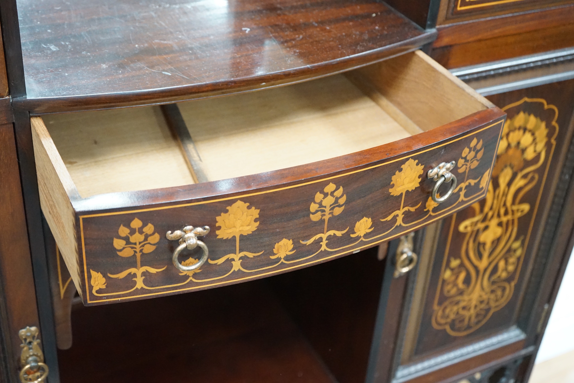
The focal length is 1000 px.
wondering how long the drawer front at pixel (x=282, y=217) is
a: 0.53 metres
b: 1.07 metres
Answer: a
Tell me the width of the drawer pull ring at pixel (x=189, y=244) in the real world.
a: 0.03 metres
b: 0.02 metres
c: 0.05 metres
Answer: c
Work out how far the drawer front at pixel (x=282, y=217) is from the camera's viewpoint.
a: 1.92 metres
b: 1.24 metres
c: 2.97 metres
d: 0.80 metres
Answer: b
